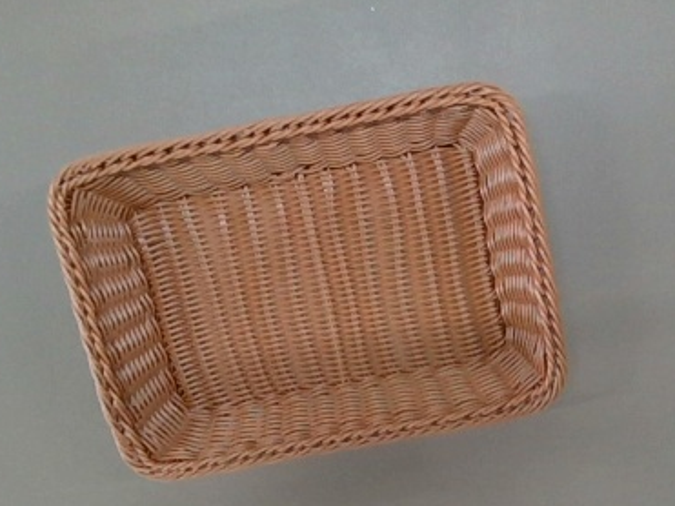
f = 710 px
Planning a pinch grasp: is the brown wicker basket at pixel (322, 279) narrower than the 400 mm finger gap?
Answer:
yes
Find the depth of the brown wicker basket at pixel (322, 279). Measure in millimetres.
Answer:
I'd say 560 mm.
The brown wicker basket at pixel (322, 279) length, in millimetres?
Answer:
close to 339 mm
